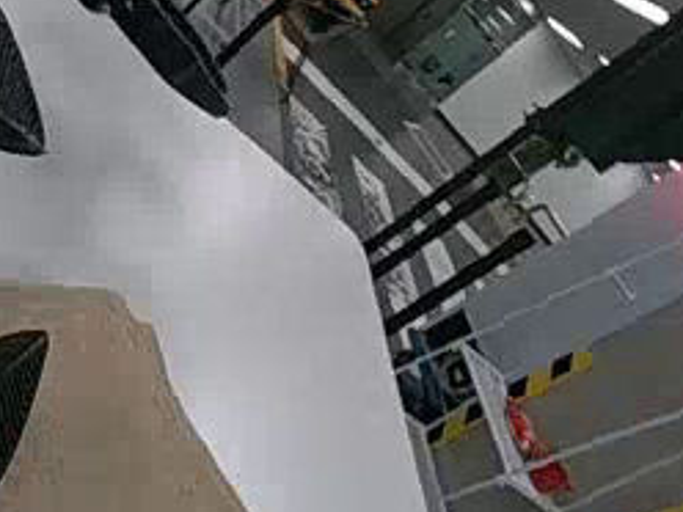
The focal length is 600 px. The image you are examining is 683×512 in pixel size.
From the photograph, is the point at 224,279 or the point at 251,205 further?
the point at 251,205

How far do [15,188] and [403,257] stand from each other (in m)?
2.221

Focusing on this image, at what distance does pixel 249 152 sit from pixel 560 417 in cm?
189.2

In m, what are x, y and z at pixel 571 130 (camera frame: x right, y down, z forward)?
(0.719, -0.400, 1.999)

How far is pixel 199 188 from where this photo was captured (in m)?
0.580

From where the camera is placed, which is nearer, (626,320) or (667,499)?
(667,499)

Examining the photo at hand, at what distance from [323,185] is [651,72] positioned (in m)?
1.979

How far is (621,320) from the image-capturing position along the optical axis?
2317 mm

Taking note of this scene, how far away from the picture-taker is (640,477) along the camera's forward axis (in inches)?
77.30

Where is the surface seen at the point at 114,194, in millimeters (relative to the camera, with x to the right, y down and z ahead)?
(-183, -50, 460)

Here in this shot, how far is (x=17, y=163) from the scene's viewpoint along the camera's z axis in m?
0.390

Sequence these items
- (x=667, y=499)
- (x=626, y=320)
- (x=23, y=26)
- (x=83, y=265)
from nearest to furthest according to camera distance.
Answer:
(x=83, y=265), (x=23, y=26), (x=667, y=499), (x=626, y=320)

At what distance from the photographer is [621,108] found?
6.386 ft

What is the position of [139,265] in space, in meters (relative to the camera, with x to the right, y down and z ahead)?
(-0.153, 0.007, 0.435)

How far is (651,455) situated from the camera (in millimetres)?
1997

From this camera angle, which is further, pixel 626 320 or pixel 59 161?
pixel 626 320

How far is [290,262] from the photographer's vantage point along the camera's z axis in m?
0.644

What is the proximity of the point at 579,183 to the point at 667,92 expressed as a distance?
7975mm

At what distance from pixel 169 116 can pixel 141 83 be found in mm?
46

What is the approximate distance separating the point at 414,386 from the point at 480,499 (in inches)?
23.53

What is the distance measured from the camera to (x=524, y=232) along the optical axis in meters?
2.176

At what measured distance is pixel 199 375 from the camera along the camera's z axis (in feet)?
1.375

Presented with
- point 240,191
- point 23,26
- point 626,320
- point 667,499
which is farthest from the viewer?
point 626,320
